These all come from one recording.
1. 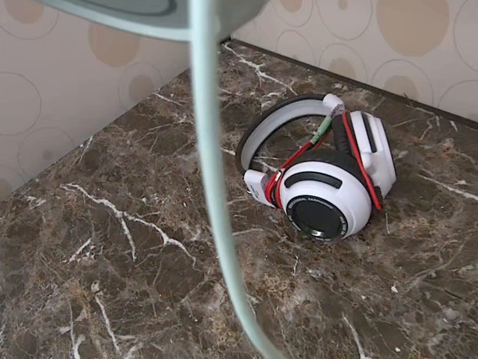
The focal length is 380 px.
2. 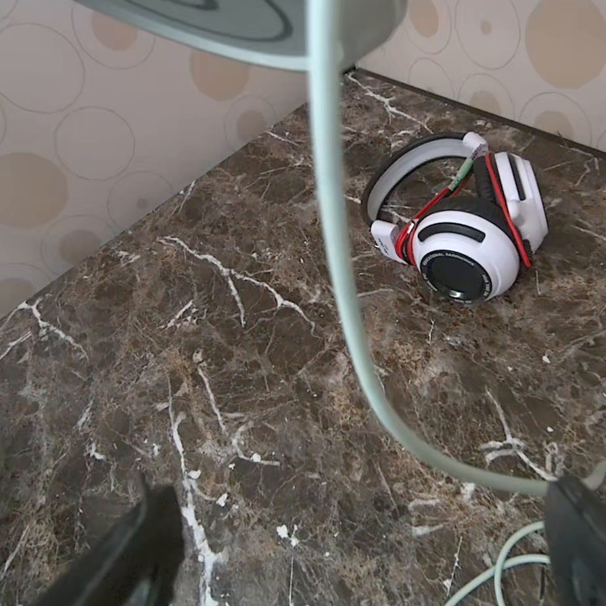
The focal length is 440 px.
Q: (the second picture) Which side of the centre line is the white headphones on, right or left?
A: Right
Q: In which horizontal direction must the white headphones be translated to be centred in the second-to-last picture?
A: Left
